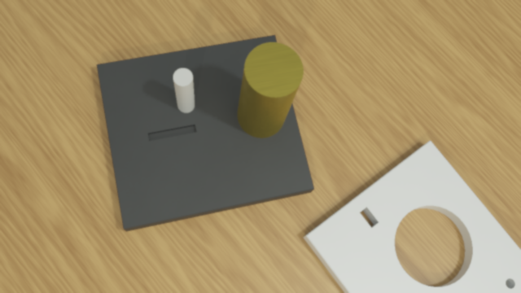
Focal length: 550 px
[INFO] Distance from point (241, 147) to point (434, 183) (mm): 121 mm
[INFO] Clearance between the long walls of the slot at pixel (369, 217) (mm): 6 mm
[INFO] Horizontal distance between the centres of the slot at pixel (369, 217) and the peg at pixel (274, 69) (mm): 90 mm
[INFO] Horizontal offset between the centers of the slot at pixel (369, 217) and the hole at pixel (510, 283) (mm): 92 mm
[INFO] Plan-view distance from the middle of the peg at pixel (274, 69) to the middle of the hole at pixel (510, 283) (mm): 179 mm
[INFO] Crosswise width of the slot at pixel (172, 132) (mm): 5 mm
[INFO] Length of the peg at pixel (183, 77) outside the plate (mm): 43 mm
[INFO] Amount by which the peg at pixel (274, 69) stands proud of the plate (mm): 70 mm
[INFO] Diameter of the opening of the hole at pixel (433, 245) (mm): 48 mm
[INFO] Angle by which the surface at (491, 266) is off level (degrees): 0 degrees
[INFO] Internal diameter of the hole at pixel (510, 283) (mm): 6 mm
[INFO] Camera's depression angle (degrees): 74 degrees
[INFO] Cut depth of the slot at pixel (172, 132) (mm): 3 mm
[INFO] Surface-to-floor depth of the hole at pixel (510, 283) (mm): 7 mm
